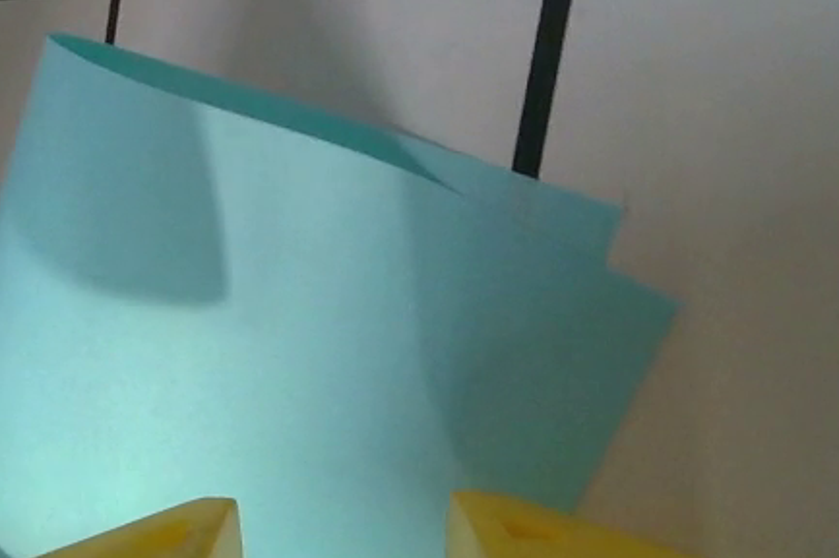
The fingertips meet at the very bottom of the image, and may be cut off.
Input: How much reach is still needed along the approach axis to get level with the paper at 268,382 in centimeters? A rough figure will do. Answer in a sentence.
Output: Projected onto the approach axis, the distance from the fingertips to the paper at 268,382 comes to 2 cm.
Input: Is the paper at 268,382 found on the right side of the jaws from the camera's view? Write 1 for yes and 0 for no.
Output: 0
